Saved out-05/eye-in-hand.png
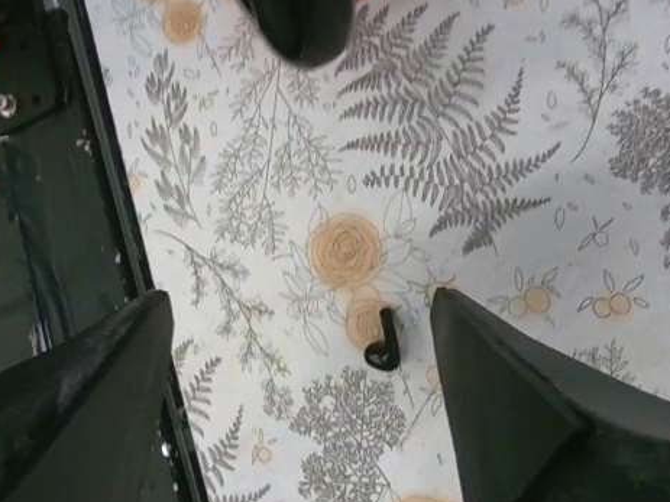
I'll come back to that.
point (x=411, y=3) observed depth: 0.338 meters.
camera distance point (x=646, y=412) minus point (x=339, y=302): -0.254 meters.
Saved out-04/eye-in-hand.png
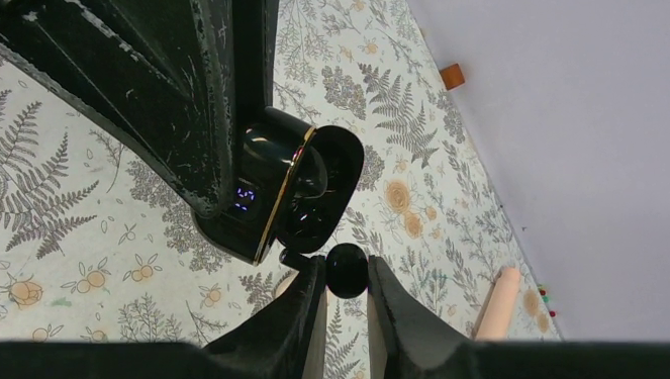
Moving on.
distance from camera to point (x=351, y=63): 0.539 meters.
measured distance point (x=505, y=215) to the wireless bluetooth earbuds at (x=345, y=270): 0.588 meters.
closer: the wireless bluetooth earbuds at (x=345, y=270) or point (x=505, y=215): The wireless bluetooth earbuds at (x=345, y=270).
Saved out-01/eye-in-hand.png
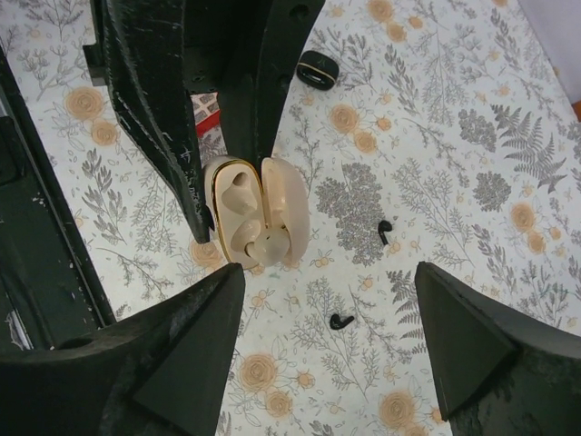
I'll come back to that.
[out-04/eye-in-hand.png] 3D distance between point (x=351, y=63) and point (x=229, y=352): 0.505 meters.
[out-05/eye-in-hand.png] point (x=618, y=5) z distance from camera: 0.312 meters.
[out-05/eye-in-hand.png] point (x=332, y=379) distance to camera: 0.331 meters.
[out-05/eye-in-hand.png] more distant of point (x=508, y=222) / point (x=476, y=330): Point (x=508, y=222).
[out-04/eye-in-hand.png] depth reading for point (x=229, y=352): 0.069 meters.
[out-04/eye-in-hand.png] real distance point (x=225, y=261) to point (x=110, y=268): 0.094 meters.
